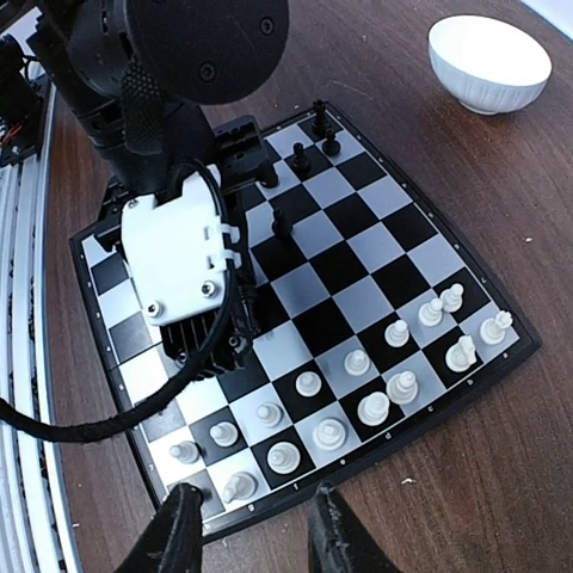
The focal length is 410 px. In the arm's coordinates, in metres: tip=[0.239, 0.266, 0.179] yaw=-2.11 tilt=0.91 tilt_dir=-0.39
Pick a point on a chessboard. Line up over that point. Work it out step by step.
Chessboard: at (388, 325)
Where the gripper would land: (302, 485)
Offset right in the image ≈ 0.062 m
Offset up in the image ≈ 0.098 m
Image right, in the arm's axes = (cos(yaw), sin(yaw)) = (cos(-2.11), sin(-2.11)) = (-0.513, -0.858)
Image up, in the arm's axes = (-sin(yaw), cos(yaw)) = (0.858, -0.513)
Move = offset right * image right + offset up * image up = 0.062 * (-0.513, -0.858) + 0.098 * (0.858, -0.513) = (0.052, -0.103) m
New position = tip + move = (0.239, 0.266) + (0.052, -0.103) = (0.291, 0.163) m
Length of the move = sqrt(0.052^2 + (-0.103)^2) = 0.115 m
Already lined up (within 0.02 m)? 0.115 >= 0.02, so no
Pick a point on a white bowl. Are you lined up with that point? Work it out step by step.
White bowl: at (492, 66)
Where the gripper would land: (302, 485)
Offset right in the image ≈ 0.232 m
Offset up in the image ≈ 0.347 m
Image right, in the arm's axes = (cos(yaw), sin(yaw)) = (cos(-2.11), sin(-2.11)) = (-0.513, -0.858)
Image up, in the arm's axes = (-sin(yaw), cos(yaw)) = (0.858, -0.513)
Move = offset right * image right + offset up * image up = 0.232 * (-0.513, -0.858) + 0.347 * (0.858, -0.513) = (0.179, -0.377) m
New position = tip + move = (0.239, 0.266) + (0.179, -0.377) = (0.418, -0.111) m
Length of the move = sqrt(0.179^2 + (-0.377)^2) = 0.417 m
Lined up (within 0.02 m)? 0.417 >= 0.02, so no
